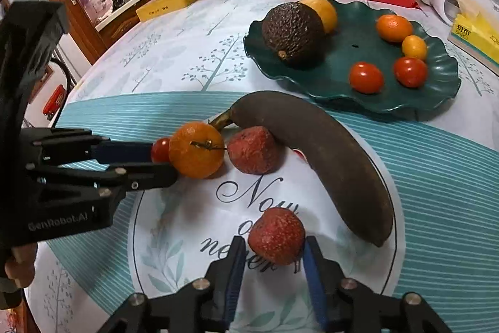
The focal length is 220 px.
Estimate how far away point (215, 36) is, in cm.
26.2
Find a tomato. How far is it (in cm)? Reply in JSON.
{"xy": [365, 77], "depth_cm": 15.2}
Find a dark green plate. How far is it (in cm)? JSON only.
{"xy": [355, 41], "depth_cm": 20.3}
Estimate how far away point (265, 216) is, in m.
0.113
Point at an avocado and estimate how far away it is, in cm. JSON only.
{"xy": [291, 28], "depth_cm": 15.5}
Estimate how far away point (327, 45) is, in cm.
20.4
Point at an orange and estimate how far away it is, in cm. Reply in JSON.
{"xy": [196, 145], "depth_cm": 13.1}
